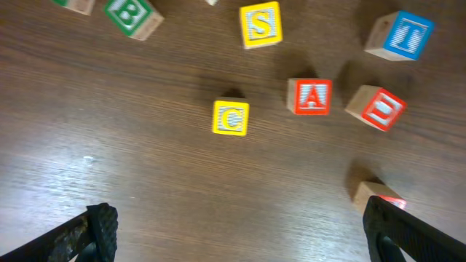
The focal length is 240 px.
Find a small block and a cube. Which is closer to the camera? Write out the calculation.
Small block: at (230, 108), depth: about 20.7 cm
Cube: at (402, 30), depth: about 18.6 cm
Compare the depths: 18.6 < 20.7
Closer: cube
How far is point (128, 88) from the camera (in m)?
0.23
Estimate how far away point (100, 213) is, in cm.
8.4
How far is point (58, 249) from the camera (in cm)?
6.6
